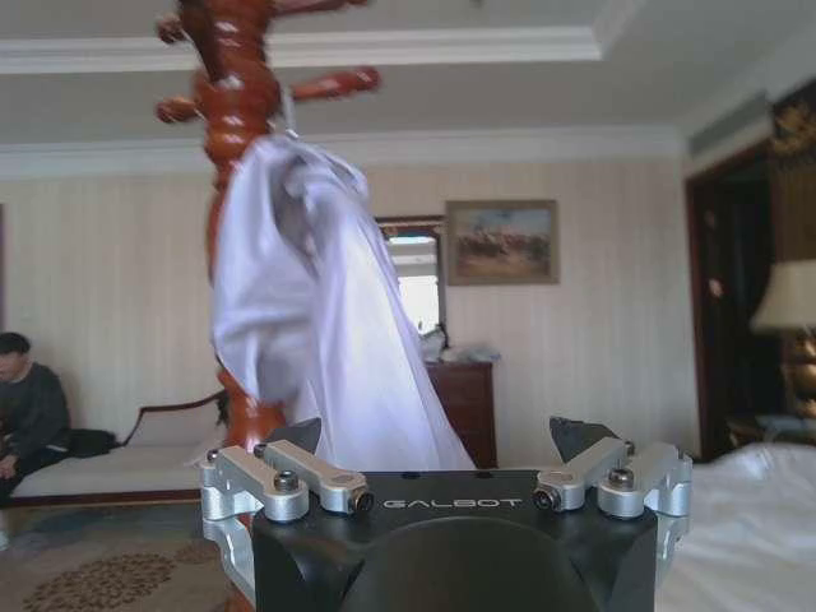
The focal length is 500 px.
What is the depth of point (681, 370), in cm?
368.3
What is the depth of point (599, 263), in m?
3.697
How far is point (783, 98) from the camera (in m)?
2.704
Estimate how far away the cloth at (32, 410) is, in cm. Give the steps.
Actual span: about 44.6 cm
Endpoints: (27, 375), (39, 448)
Span in pixels = sqrt((39 - 27)^2 + (448 - 375)^2) = 74 px
Distance from the camera = focal length * actual span / span in pixels = 500 * 44.6 / 74 = 301.4 cm
